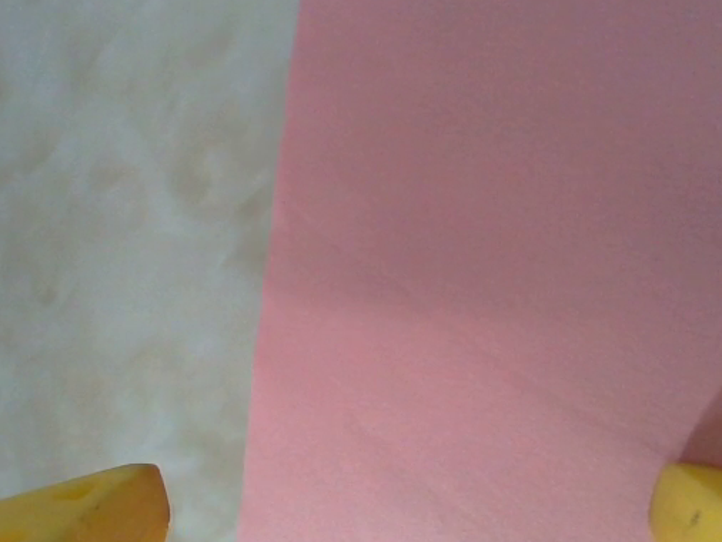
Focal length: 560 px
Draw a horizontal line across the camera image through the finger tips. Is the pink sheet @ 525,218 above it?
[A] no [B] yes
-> B
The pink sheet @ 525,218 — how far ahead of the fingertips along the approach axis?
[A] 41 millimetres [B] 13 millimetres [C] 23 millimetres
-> C
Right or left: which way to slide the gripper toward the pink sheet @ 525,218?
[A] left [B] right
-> B
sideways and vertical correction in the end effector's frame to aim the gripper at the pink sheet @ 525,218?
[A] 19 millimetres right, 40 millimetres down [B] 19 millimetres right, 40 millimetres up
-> B
